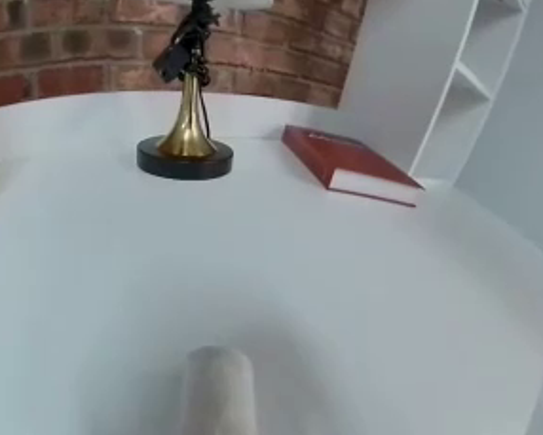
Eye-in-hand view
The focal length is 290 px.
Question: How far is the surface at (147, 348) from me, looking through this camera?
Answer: 14.5 cm.

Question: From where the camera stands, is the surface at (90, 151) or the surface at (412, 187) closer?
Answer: The surface at (90, 151).

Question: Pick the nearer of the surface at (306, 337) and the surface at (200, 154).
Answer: The surface at (306, 337).

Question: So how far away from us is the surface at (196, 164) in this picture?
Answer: 36.1 cm.

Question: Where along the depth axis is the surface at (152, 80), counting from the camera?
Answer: 51.9 cm.

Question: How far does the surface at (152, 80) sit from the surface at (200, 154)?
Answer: 25.8 cm.

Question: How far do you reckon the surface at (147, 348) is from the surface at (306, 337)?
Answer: 10.6 cm.

